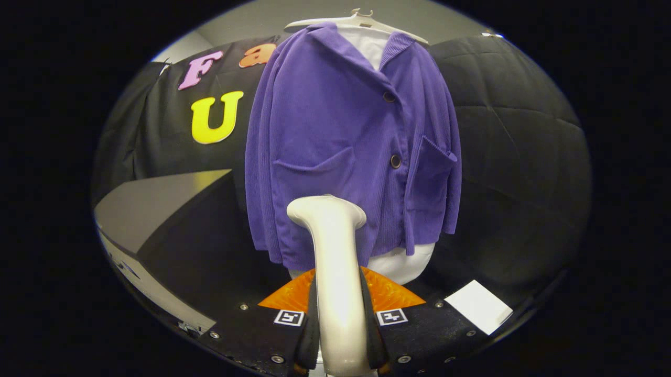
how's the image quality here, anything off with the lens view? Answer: Fairly clear, but it's a fisheye view with strong distortion and black corners.
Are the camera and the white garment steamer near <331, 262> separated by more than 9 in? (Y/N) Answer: N
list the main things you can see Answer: jacket, hanger, white steamer-like tool, foam letters, dark curtain, white card
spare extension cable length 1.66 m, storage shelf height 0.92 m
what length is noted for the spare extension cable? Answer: 1.66 m
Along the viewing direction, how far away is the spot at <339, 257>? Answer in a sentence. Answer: From the lens, the spot at <339, 257> is about 4.9 in away.
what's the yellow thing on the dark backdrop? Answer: a letter U
